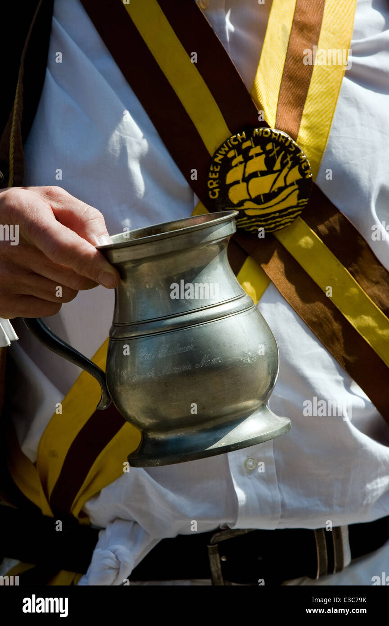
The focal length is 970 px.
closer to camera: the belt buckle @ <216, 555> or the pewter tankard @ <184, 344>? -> The pewter tankard.
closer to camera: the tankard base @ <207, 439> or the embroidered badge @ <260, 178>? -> The tankard base.
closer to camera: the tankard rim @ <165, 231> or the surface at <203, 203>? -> The tankard rim @ <165, 231>.
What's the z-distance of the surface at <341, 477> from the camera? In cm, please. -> ~68.3 centimetres.
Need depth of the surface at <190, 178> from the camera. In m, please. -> ~0.682 metres.
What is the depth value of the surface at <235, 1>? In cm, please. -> ~70.5 centimetres.
